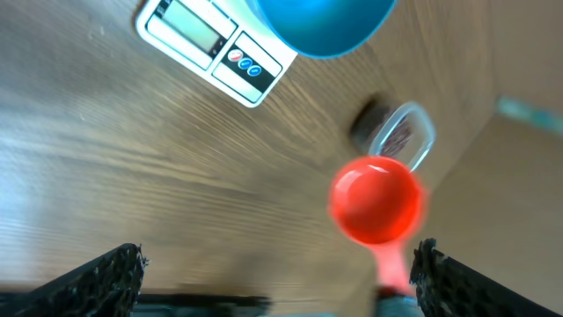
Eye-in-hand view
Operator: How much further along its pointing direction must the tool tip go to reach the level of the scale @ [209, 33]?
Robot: 22.3cm
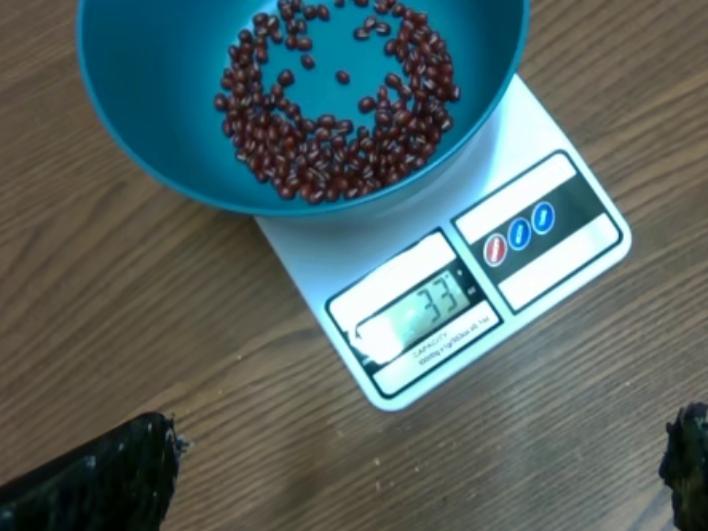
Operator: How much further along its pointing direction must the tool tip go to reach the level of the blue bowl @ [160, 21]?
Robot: 17.4cm
